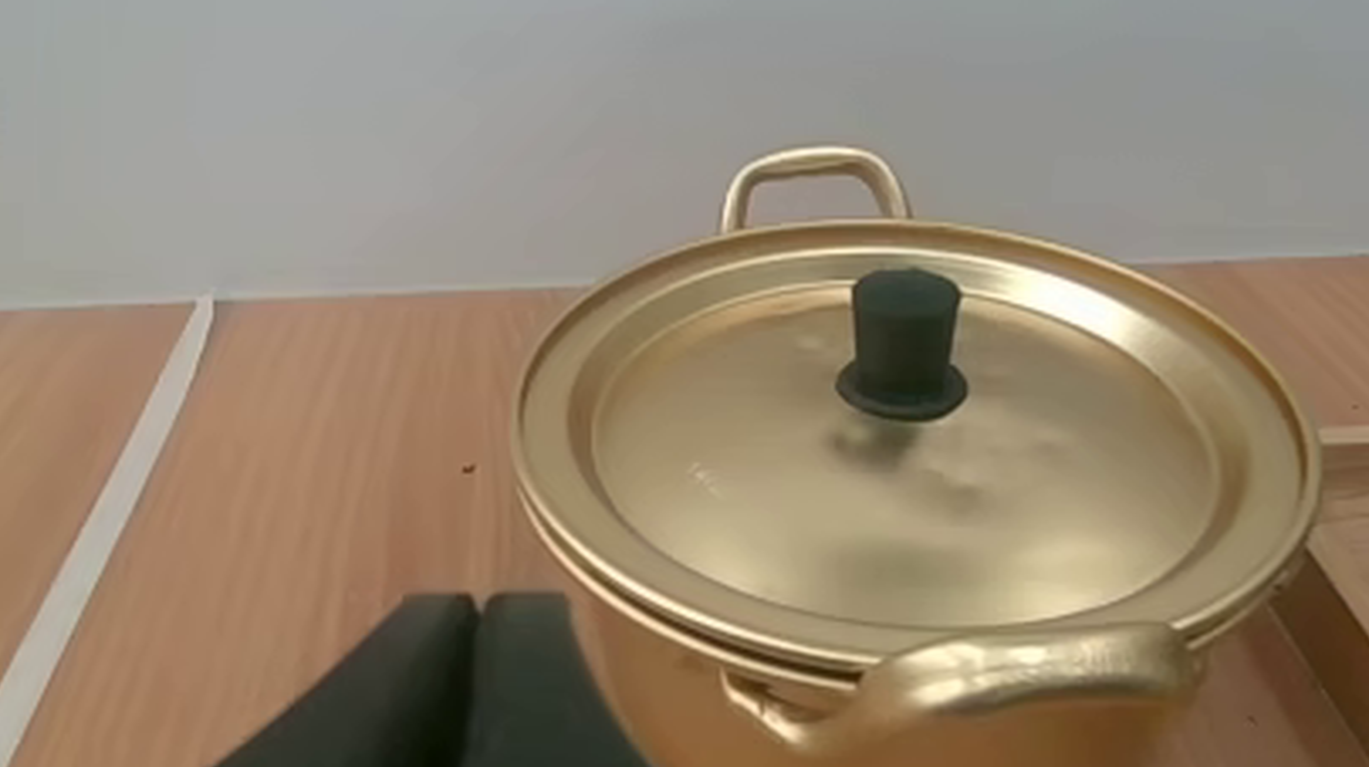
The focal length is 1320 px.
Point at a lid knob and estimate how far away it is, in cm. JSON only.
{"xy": [900, 380], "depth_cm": 27.8}
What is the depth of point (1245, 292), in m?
0.478
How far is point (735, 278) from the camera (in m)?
0.334
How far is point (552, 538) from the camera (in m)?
0.260
